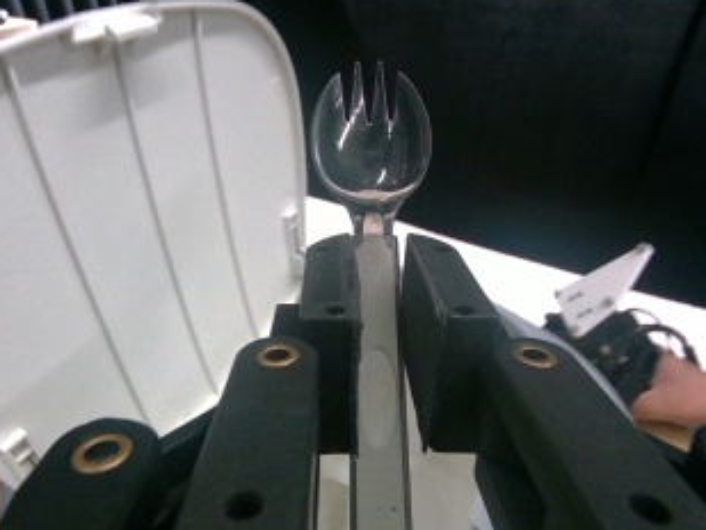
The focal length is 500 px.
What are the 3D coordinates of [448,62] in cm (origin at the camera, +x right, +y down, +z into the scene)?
(23.2, -49.2, 121.2)

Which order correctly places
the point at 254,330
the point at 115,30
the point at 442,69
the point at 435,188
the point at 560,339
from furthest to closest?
the point at 435,188 → the point at 442,69 → the point at 560,339 → the point at 254,330 → the point at 115,30

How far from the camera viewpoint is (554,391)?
6.6 cm

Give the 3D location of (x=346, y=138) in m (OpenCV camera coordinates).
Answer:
(-0.002, -0.031, 0.122)

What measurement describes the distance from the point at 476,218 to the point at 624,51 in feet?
1.672

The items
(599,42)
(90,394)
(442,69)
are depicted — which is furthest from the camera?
(442,69)

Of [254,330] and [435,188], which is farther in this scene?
[435,188]

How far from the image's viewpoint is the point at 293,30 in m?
1.326

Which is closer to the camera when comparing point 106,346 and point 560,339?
point 106,346

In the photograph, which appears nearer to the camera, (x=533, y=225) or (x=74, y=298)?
(x=74, y=298)

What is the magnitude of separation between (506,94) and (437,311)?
4.048ft

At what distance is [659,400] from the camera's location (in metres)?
0.412

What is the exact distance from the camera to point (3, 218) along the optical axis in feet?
0.395

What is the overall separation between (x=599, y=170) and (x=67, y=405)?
1.254 metres

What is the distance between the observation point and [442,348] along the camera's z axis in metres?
0.079

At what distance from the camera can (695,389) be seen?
1.367 feet

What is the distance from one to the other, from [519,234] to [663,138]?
0.389 metres

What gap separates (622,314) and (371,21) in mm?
1069

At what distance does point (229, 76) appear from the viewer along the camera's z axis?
180mm

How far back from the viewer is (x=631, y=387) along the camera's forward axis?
41.0 cm

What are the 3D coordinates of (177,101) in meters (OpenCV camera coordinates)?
(-0.059, -0.054, 0.162)

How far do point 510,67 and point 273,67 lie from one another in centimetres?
110.4

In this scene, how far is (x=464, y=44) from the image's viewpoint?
117.6 centimetres
